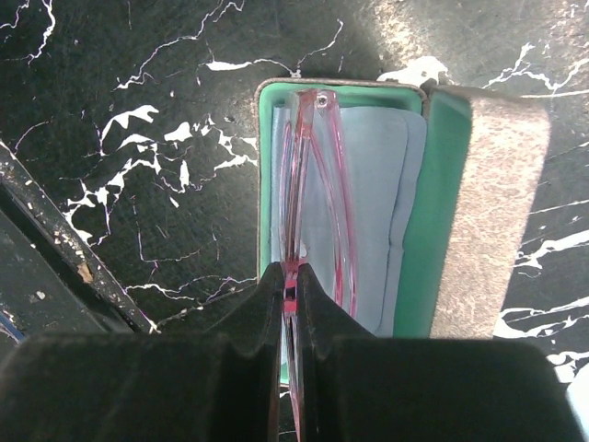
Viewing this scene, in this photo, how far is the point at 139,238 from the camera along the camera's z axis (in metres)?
0.20

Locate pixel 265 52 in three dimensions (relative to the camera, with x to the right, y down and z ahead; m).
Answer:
(-0.012, -0.072, 0.151)

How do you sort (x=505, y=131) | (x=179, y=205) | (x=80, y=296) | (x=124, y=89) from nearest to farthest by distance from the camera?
(x=505, y=131) < (x=124, y=89) < (x=179, y=205) < (x=80, y=296)

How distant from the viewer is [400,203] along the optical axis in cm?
15.4

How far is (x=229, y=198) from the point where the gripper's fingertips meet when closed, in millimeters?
54

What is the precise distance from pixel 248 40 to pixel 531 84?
115 millimetres

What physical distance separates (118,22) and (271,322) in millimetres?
148

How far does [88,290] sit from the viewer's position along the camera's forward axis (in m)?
0.23

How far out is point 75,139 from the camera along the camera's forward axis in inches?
7.02

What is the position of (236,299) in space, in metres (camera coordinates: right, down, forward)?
(-0.033, 0.042, 0.204)

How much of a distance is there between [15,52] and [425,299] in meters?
0.20

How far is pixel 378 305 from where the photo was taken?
177 millimetres

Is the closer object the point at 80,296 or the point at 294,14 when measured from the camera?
the point at 294,14

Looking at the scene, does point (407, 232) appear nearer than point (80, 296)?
Yes

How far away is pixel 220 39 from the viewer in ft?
0.49

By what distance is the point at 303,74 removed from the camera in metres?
0.15

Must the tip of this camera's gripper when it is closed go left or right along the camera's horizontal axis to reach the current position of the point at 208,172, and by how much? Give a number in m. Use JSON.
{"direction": "left", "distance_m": 0.041}

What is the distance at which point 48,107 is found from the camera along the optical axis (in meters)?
0.17

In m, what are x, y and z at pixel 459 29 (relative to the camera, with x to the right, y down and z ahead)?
(0.064, -0.075, 0.138)

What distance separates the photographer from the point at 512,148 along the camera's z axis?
7.4cm

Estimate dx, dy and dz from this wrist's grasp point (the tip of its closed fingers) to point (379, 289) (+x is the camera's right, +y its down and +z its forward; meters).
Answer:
(0.042, 0.011, 0.023)

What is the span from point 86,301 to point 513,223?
240 mm

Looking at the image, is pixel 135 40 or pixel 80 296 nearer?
pixel 135 40

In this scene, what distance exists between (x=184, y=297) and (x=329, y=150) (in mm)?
126

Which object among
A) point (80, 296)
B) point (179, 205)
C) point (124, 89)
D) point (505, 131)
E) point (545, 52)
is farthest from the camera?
point (80, 296)

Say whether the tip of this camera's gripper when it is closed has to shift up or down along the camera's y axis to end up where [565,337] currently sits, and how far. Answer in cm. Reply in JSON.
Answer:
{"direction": "down", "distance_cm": 3.9}

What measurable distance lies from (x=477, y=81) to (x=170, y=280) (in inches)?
7.10
